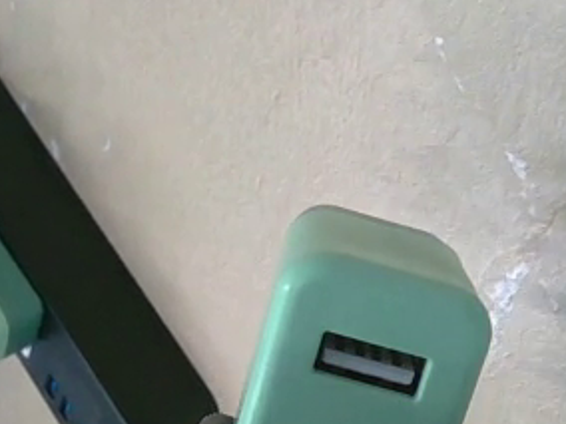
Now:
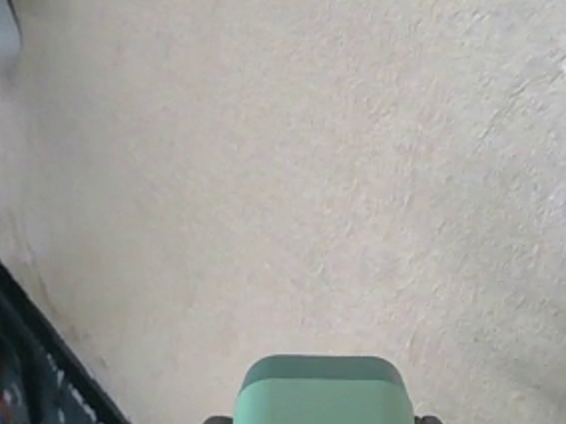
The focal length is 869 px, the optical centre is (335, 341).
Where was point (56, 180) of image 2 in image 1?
[27, 392]
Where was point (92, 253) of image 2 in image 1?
out of view
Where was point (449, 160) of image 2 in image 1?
hidden
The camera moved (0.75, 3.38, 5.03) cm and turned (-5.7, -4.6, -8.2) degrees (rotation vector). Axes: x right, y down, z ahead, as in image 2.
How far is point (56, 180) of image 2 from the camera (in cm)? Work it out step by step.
In image 1: (27, 392)
Lens distortion: small
With the camera's turn undone = (27, 392) rotated by (5.7, 4.6, 8.2) degrees = (105, 267)
Shift in y = 267 - 180 = 87 px
Pixels from centre = 267 - 341 = -74 px
Depth = (focal length · move down - pixels from centre · move ahead) / shift = (869 · 3.38 - (-74) · 5.03) / 87 = (2937.22 - (-372.22)) / 87 = 3309.44 / 87 = 38.0 cm
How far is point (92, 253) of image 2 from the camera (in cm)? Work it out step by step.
In image 1: out of view, so can't triangulate
Estimated depth ≈ 36.3 cm
